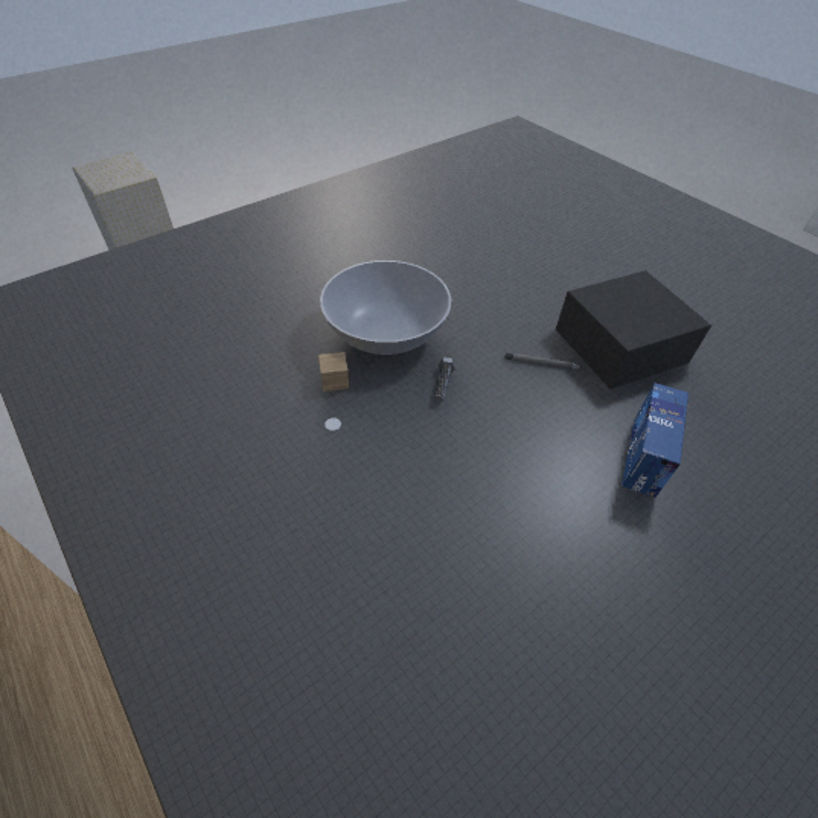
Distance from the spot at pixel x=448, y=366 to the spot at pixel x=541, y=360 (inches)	4.6in
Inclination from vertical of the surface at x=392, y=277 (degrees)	28°
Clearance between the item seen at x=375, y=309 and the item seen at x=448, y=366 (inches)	1.1in
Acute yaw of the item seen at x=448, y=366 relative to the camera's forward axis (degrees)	10°
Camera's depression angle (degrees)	49°
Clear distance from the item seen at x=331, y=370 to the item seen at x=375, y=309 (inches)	0.5in
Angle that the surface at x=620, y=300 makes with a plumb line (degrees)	90°
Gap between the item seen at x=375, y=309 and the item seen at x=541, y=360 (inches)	3.4in
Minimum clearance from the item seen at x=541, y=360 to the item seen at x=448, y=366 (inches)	2.6in
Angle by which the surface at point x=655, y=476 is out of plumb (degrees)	0°
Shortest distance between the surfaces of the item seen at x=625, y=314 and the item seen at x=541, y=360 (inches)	0.4in
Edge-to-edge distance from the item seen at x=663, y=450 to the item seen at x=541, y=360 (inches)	3.5in
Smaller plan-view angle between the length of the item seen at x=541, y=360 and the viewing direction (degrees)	81°
